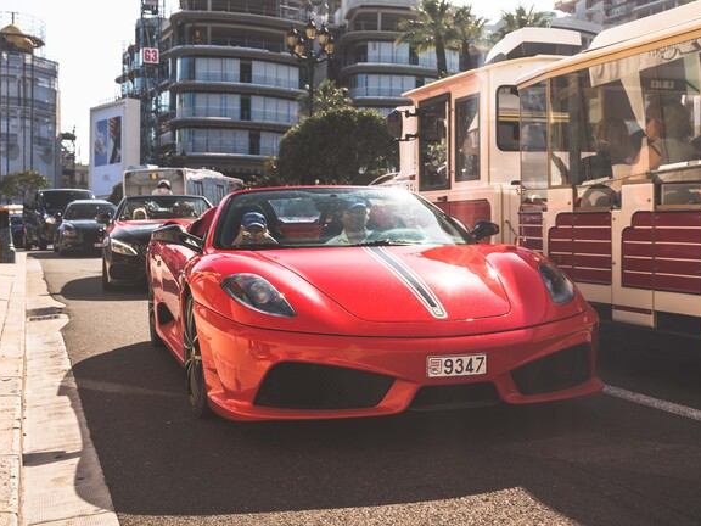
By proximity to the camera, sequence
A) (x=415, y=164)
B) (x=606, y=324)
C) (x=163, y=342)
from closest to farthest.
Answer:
(x=606, y=324) < (x=163, y=342) < (x=415, y=164)

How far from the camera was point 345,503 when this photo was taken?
10.8ft

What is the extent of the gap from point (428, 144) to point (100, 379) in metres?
5.07

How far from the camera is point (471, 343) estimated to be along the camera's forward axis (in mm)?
3815

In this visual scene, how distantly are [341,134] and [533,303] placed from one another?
150ft

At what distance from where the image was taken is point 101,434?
4488 mm

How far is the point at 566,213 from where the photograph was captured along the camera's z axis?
6.37 meters

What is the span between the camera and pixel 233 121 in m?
79.4

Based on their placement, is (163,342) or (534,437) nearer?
(534,437)

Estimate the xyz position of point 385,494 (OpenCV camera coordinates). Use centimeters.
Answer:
(14, 93, 336)

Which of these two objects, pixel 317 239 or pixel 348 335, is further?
pixel 317 239

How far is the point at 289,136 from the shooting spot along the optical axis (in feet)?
166

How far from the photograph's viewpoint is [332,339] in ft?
12.6

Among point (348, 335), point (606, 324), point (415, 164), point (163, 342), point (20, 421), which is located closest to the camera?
point (348, 335)

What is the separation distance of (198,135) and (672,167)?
76.7 metres

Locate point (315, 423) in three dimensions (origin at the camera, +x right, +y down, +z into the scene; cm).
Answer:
(-19, 86, 448)

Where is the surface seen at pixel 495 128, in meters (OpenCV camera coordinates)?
(1.52, -1.41, 8.76)

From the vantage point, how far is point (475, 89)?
29.2 feet

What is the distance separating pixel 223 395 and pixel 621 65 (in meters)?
3.66

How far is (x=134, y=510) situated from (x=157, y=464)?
1.97ft

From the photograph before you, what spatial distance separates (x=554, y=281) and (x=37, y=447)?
283 cm

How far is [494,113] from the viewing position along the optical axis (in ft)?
28.8

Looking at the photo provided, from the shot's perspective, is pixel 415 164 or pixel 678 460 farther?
pixel 415 164
